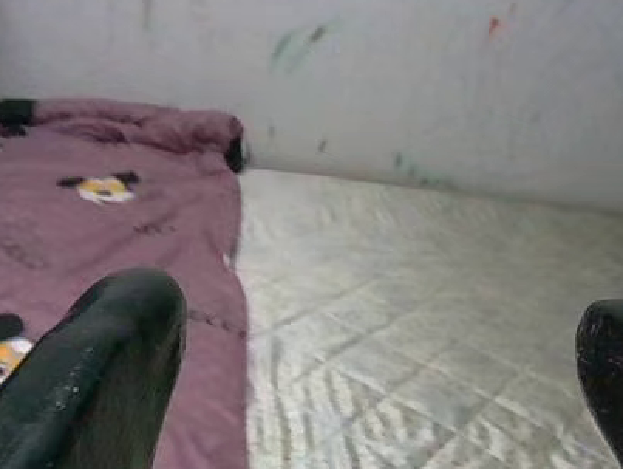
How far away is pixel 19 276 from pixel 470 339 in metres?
0.619

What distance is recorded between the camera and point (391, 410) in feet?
2.381

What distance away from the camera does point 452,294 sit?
101.5 cm

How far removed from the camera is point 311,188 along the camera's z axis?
1367 millimetres

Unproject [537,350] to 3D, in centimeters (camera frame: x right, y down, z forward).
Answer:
(33.0, 17.0, 89.6)

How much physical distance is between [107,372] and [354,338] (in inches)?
31.34

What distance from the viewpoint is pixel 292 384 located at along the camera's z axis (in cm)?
74.3

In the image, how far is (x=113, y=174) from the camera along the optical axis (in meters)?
1.156

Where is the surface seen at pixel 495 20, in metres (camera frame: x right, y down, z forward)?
(0.401, -0.463, 1.382)

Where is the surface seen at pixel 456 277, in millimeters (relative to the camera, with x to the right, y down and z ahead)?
(252, 76, 1079)

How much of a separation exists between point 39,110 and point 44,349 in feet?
4.372

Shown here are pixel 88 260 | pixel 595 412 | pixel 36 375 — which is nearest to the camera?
pixel 36 375

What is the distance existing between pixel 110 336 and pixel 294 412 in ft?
2.133

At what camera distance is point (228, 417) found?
64.4 cm

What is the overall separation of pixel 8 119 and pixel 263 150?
0.511 m

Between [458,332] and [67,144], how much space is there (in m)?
0.808

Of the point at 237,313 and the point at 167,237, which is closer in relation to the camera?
the point at 237,313

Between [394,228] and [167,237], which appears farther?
[394,228]

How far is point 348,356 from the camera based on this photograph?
813 millimetres

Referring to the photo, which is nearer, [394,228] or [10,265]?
[10,265]

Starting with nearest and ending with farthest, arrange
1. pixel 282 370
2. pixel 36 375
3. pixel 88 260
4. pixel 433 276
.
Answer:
pixel 36 375
pixel 282 370
pixel 88 260
pixel 433 276

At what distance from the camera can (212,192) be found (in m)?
1.171

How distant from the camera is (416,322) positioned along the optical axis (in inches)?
36.16
